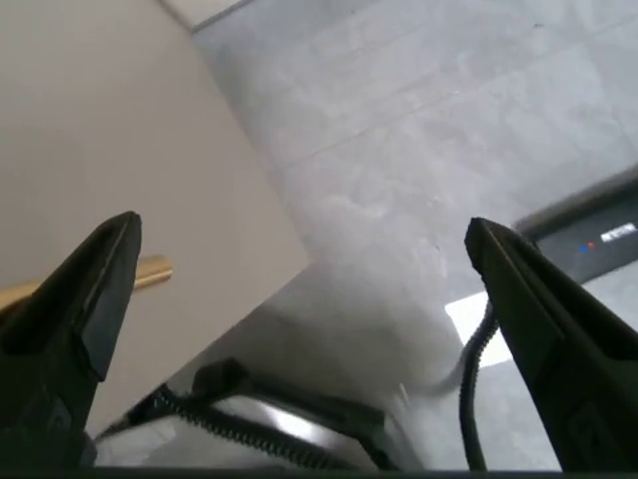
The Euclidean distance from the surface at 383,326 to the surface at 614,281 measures 320 millimetres.
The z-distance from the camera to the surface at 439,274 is 687 millimetres.
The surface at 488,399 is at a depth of 690 millimetres.
